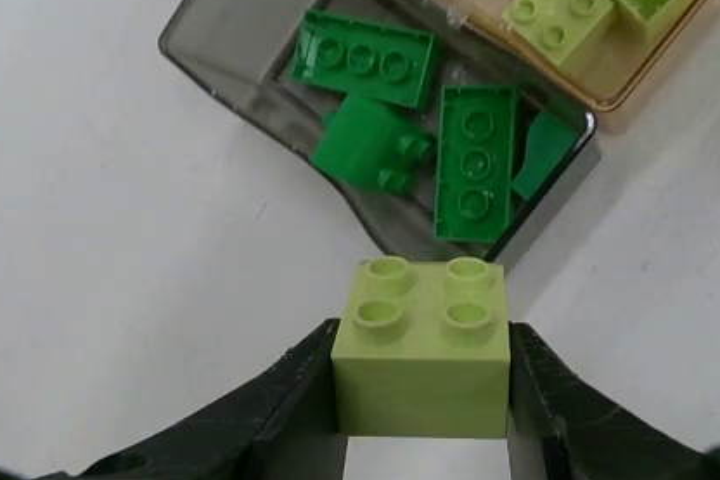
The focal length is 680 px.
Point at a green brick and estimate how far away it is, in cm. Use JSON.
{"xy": [421, 342], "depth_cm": 12.1}
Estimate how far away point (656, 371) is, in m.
0.267
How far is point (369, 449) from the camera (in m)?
0.304
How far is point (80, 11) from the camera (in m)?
0.355
